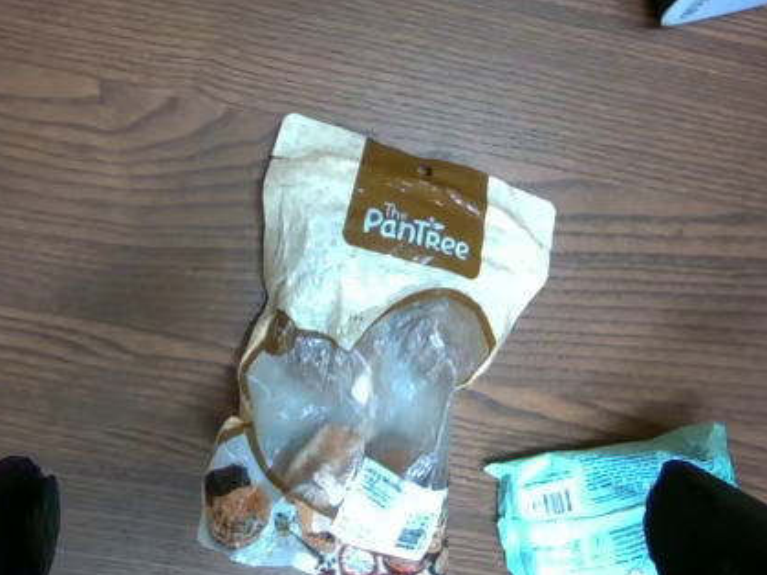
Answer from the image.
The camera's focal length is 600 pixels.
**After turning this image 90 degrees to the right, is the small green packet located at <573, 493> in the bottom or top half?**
bottom

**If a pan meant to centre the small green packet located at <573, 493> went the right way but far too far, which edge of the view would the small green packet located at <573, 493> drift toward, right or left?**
left

